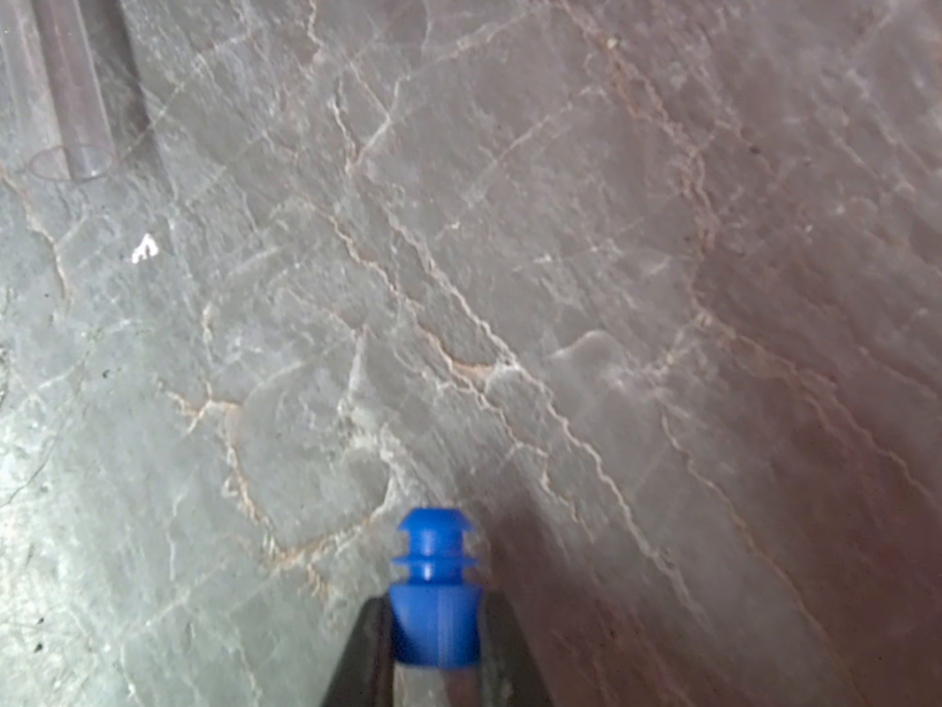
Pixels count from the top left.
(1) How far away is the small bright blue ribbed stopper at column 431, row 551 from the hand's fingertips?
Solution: Distance is 0.015 m.
